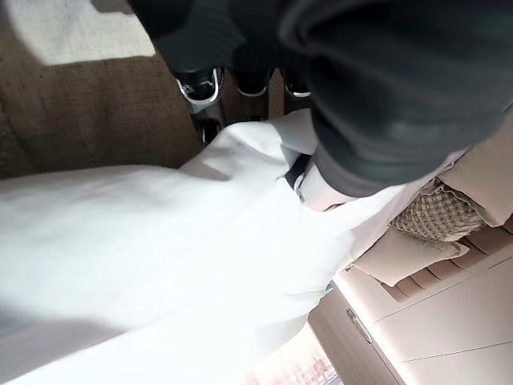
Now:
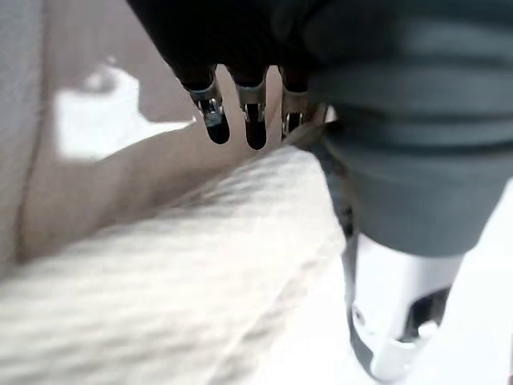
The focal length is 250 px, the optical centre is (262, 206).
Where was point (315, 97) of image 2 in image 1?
on the gripper
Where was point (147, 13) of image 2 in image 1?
on the gripper
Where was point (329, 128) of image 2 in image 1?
on the gripper
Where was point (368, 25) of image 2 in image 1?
on the gripper
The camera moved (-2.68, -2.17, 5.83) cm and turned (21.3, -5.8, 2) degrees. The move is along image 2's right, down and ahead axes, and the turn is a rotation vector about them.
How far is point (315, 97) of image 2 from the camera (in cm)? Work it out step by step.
In image 1: it moves with the camera, so can't triangulate
Depth ≈ 6.5 cm
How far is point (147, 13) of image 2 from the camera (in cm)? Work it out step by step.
In image 1: it moves with the camera, so can't triangulate
Depth ≈ 6.8 cm
